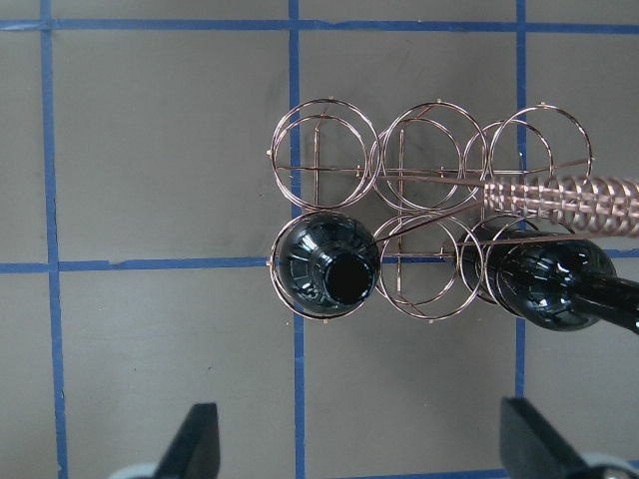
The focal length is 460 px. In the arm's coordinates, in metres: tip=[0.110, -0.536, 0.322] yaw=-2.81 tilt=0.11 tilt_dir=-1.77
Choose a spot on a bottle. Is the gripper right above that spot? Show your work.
Bottle: at (326, 239)
Spot straight below the gripper: (317, 296)
Gap right in the image ≈ -0.001 m
Gap up in the image ≈ 0.059 m
Image right, in the arm's axes = (cos(yaw), sin(yaw)) = (cos(-2.81), sin(-2.81)) = (-0.946, -0.326)
Image up, in the arm's axes = (-sin(yaw), cos(yaw)) = (0.326, -0.946)
Move = gap right · image right + gap up · image up = -0.001 · (-0.946, -0.326) + 0.059 · (0.326, -0.946) = (0.020, -0.055) m
Target = tip + move = (0.110, -0.536) + (0.020, -0.055) = (0.130, -0.591) m
Distance to move = √(0.020² + (-0.055)²) = 0.059 m
Lined up (within 0.02 m)? 0.059 ≥ 0.02, so no
